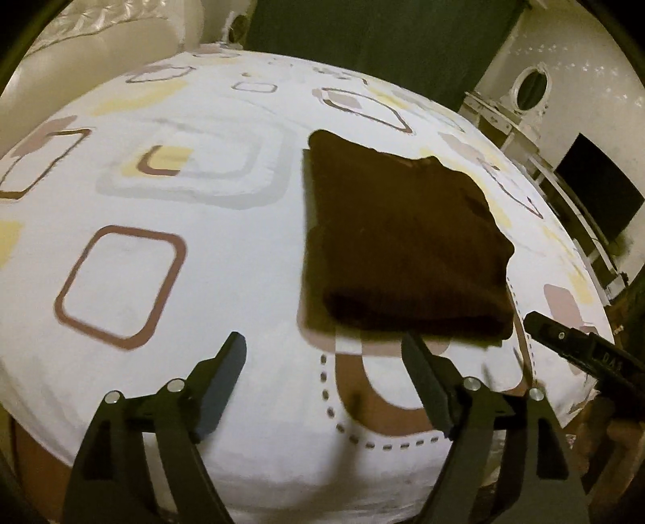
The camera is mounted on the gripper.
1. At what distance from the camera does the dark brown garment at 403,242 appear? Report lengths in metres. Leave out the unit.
0.158
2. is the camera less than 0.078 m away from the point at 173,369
No.
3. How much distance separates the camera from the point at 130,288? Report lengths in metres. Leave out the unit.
0.112
